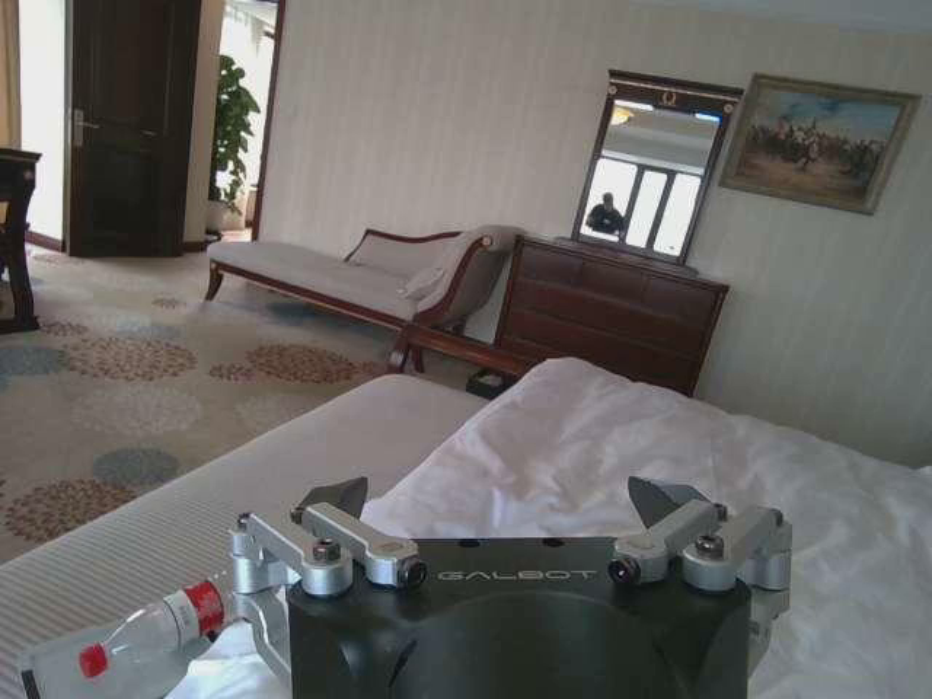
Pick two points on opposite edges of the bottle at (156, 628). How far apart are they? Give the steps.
Actual size ≈ 5.9 cm
Edges: (146, 607), (168, 653)
Size in the image = √((168 − 146)² + (653 − 607)²) = 51 px
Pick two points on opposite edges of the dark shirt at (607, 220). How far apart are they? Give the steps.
Actual size ≈ 22.4 cm
Edges: (588, 214), (624, 226)
Size in the image = √((624 − 588)² + (226 − 214)²) = 38 px
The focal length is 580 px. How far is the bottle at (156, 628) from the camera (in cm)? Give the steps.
Depth = focal length × actual size ÷ size in the image = 580 × 5.9 ÷ 51 = 67.1 cm
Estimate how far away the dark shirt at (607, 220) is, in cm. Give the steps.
Depth = focal length × actual size ÷ size in the image = 580 × 22.4 ÷ 38 = 341.9 cm
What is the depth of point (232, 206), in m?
5.336
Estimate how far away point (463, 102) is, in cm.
358.6
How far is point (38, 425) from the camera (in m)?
1.876
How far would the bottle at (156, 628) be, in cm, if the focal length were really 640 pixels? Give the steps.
Depth = focal length × actual size ÷ size in the image = 640 × 5.9 ÷ 51 = 74.0 cm
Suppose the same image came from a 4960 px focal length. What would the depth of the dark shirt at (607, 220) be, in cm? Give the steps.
Depth = focal length × actual size ÷ size in the image = 4960 × 22.4 ÷ 38 = 2923.8 cm
